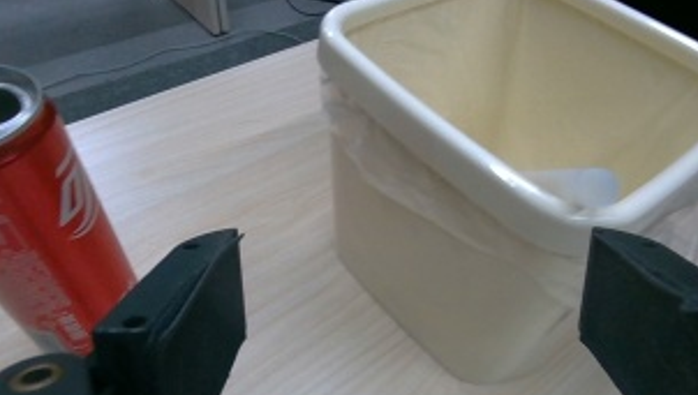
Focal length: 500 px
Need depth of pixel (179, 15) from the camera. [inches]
71.6
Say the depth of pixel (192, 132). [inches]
15.8
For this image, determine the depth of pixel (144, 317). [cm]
6.8
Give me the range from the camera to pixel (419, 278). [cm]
24.3
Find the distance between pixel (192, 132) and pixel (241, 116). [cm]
4.1
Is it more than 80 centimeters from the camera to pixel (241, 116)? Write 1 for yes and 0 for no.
0
